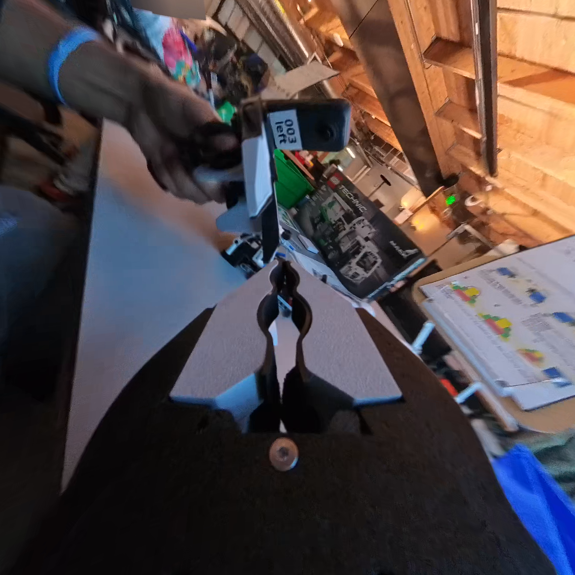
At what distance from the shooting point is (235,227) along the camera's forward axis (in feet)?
0.73

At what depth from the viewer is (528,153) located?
149.67 inches

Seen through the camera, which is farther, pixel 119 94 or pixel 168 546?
pixel 119 94

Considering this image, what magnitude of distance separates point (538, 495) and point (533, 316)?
393 millimetres

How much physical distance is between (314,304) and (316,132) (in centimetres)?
22.4

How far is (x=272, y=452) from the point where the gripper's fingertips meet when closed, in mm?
113

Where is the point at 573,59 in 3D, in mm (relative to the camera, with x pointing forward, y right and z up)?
(2596, 3072, 2451)

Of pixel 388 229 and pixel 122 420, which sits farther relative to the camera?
pixel 388 229

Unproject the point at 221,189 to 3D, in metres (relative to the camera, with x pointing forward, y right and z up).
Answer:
(0.236, -0.064, 0.096)

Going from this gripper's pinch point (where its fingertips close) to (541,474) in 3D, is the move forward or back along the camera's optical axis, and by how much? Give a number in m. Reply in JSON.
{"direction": "forward", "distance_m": 0.146}

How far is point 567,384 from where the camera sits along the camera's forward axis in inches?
15.36

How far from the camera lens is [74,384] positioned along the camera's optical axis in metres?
0.12

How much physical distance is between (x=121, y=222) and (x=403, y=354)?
0.26 metres

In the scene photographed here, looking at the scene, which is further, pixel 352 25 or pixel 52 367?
pixel 352 25

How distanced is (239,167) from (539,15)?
14.807ft

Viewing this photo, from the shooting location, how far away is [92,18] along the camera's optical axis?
710 millimetres

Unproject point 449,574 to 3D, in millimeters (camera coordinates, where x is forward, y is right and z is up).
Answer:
(36, 24, -43)

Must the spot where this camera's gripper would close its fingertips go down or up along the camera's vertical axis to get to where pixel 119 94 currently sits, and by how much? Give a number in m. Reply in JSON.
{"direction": "up", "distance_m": 0.170}

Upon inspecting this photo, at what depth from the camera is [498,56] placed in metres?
3.21

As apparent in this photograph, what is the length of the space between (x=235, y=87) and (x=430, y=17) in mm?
4419

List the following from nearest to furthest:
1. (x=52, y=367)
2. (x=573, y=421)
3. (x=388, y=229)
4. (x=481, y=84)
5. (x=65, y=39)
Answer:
(x=65, y=39) → (x=52, y=367) → (x=573, y=421) → (x=388, y=229) → (x=481, y=84)

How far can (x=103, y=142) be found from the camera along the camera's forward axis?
11.60 inches

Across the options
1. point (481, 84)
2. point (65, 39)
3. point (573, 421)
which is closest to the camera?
point (65, 39)

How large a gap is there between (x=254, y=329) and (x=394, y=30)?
5380 mm

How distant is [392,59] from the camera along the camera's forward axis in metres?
3.84

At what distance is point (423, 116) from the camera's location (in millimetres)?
4850

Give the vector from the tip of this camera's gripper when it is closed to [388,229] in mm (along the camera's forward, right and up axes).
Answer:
(424, 241, 122)
